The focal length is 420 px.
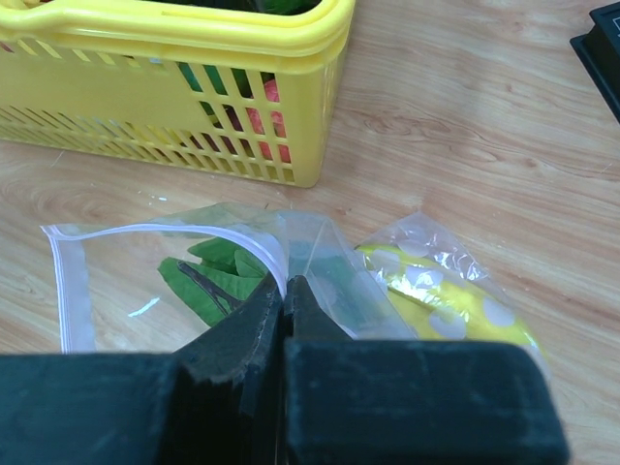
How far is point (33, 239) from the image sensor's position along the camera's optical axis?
407mm

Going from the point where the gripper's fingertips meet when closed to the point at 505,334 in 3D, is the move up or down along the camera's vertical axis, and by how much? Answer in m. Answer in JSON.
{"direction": "down", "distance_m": 0.063}

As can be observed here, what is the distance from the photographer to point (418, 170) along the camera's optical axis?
397 mm

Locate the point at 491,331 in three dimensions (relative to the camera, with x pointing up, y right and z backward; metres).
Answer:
(-0.078, 0.143, -0.328)

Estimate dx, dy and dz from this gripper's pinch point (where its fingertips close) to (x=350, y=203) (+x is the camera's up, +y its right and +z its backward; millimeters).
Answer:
(44, 46, -243)

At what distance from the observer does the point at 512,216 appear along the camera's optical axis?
37.7cm

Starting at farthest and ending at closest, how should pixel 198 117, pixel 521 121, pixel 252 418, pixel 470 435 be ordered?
pixel 521 121 → pixel 198 117 → pixel 252 418 → pixel 470 435

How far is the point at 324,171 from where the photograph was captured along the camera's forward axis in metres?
0.403

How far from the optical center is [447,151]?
40.0cm

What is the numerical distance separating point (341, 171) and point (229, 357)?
339mm

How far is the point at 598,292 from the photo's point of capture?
352 mm

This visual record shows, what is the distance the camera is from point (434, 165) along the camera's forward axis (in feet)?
1.301

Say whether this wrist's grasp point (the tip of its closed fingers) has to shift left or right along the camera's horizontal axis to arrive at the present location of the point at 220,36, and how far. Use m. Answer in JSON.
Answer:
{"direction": "left", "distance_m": 0.027}

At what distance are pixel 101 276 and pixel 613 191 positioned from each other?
1.572ft

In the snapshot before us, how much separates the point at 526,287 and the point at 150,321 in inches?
13.09

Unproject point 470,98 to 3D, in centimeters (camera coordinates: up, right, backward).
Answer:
(13.4, 16.0, -41.4)

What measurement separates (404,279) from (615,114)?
265 millimetres

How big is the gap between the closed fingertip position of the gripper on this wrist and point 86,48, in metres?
0.150

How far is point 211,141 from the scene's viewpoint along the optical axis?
0.322 meters

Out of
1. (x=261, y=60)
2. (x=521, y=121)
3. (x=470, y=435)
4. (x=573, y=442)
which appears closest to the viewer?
(x=470, y=435)

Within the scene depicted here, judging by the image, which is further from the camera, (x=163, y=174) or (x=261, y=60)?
(x=163, y=174)

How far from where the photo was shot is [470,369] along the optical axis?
0.108 feet

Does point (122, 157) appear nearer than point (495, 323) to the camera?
No

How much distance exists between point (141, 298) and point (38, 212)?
151 mm

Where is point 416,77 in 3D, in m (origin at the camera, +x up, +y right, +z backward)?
(0.159, 0.109, -0.426)

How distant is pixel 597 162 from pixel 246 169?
1.057 ft

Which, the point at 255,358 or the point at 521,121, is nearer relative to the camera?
the point at 255,358
